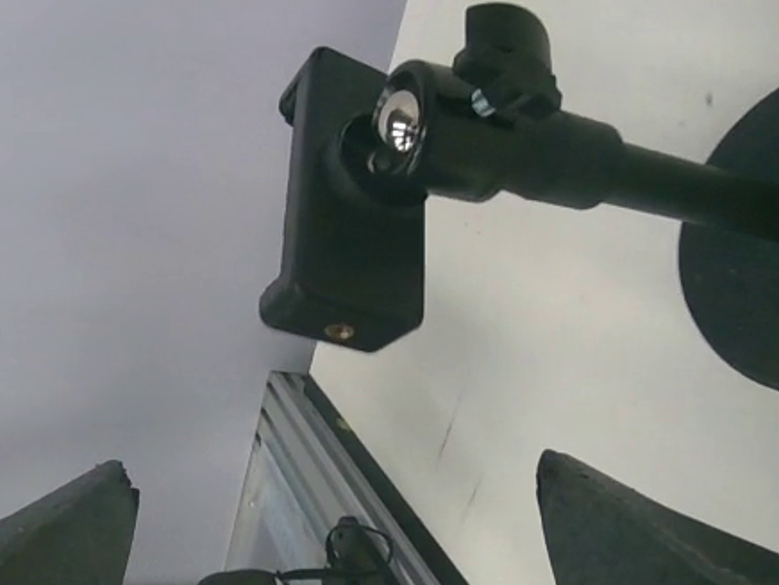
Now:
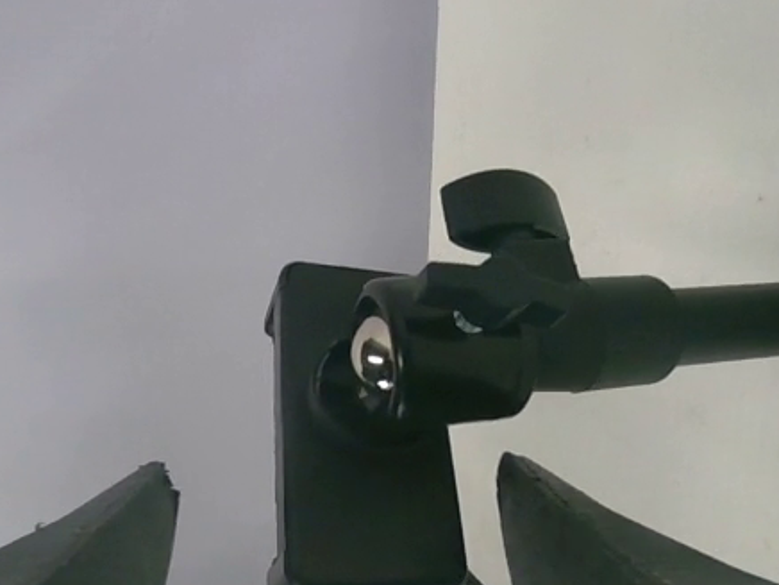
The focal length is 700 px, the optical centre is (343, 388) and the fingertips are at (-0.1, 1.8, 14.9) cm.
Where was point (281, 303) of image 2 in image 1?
[309, 79]
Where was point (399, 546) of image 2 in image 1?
[376, 285]
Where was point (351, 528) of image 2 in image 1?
[343, 263]
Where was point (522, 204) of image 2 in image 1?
[527, 37]
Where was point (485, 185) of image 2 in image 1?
[499, 16]
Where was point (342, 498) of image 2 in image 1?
[339, 239]
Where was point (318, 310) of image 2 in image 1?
[342, 88]
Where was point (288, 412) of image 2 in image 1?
[306, 165]
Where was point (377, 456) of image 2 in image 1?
[369, 216]
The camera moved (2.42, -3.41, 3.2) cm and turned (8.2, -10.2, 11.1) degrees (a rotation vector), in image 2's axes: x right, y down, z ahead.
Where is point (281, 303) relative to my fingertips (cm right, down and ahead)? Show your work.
Same point in image 1: (309, 79)
Lens distortion: small
Corrected for the turn = (309, 79) rotated by (-8.2, 10.2, -11.1) degrees = (385, 192)
Parallax in y = 192 − 303 = -111 px
Pixels from centre = 192 − 388 = -196 px
Depth = (focal length × move down − pixels from centre × move ahead) ÷ parallax = (700 × (-3.41) − (-196) × 3.2) ÷ (-111) = (-2387 − (-627.2)) ÷ (-111) = -1759.8 ÷ (-111) = 15.9 cm
Right of the camera = (x − centre x) × depth ÷ focal length = (281 − 343) × 15.9 ÷ 700 = -1.4 cm
Down from the camera = (y − centre y) × depth ÷ focal length = (303 − 388) × 15.9 ÷ 700 = -1.9 cm
Offset = (right, down, depth) − fingertips = (-1.4, -1.9, 15.9) − (-0.1, 1.8, 14.9) = (-1.3, -3.7, 1.0) cm
Between the fingers? no
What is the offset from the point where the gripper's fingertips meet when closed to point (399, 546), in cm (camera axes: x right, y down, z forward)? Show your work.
Same point in image 1: (376, 285)
Lens distortion: small
Corrected for the turn = (376, 285) rotated by (-8.2, 10.2, -11.1) degrees = (490, 368)
Parallax in y = 368 − 546 = -178 px
Pixels from centre = 368 − 388 = -20 px
Depth = (focal length × move down − pixels from centre × move ahead) ÷ parallax = (700 × (-3.41) − (-20) × 3.2) ÷ (-178) = (-2387 − (-64)) ÷ (-178) = -2323 ÷ (-178) = 13.1 cm
Right of the camera = (x − centre x) × depth ÷ focal length = (399 − 343) × 13.1 ÷ 700 = 1.0 cm
Down from the camera = (y − centre y) × depth ÷ focal length = (546 − 388) × 13.1 ÷ 700 = 3.0 cm
Offset = (right, down, depth) − fingertips = (1.0, 3.0, 13.1) − (-0.1, 1.8, 14.9) = (1.1, 1.2, -1.8) cm
Between the fingers? yes
